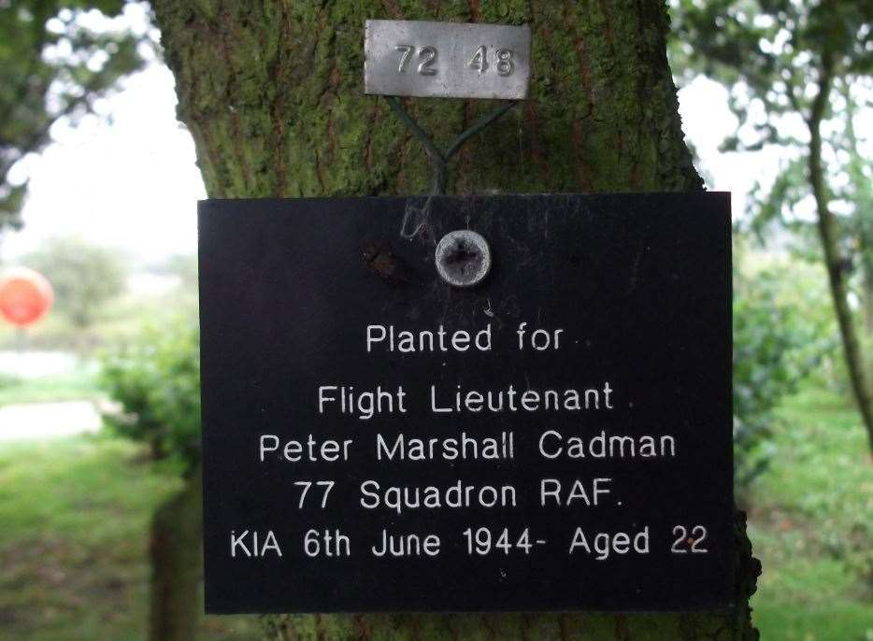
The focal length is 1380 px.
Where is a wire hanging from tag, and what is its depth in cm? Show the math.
Position in the image: (455, 145)
Endpoints: (420, 141), (517, 104)
Size in pixels = √((517 - 420)² + (141 - 104)²) = 104 px
True size ≈ 3.0 cm
Distance = focal length · true size / size in pixels = 1380 · 3.0 / 104 = 39.8 cm
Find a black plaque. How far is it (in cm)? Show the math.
Position in the image: (492, 462)
Endpoints: (204, 403), (727, 406)
Size in pixels = √((727 - 204)² + (406 - 403)²) = 523 px
True size ≈ 14.8 cm
Distance = focal length · true size / size in pixels = 1380 · 14.8 / 523 = 39.1 cm
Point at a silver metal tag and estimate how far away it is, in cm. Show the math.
Position in the image: (446, 59)
Endpoints: (364, 53), (528, 63)
Size in pixels = √((528 - 364)² + (63 - 53)²) = 164 px
True size ≈ 4.7 cm
Distance = focal length · true size / size in pixels = 1380 · 4.7 / 164 = 39.5 cm
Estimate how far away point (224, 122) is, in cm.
41.8
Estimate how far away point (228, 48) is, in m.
0.42
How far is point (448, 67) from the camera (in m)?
0.39
